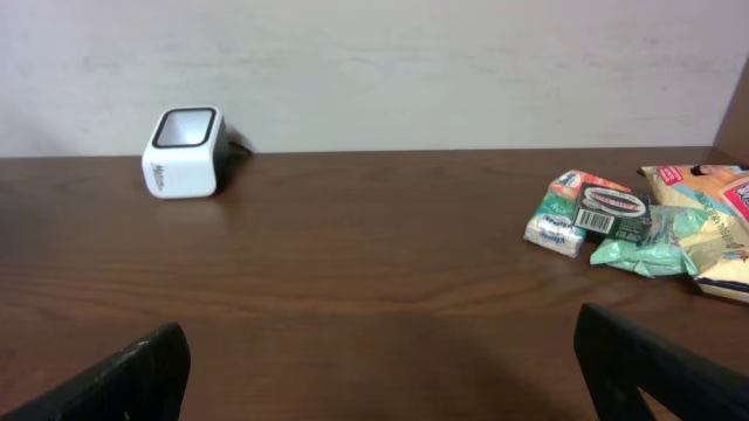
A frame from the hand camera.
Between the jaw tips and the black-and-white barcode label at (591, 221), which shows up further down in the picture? The jaw tips.
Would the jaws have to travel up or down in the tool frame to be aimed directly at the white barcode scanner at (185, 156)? Down.
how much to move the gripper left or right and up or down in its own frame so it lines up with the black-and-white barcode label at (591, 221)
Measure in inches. Right by 8.4 in; down by 3.7 in.
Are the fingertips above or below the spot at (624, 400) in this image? Above.
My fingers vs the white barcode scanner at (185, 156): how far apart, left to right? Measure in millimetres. Left by 230 mm.
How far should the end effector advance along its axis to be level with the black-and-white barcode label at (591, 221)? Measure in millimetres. Approximately 261 mm.
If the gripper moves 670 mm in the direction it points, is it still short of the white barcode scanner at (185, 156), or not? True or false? False.
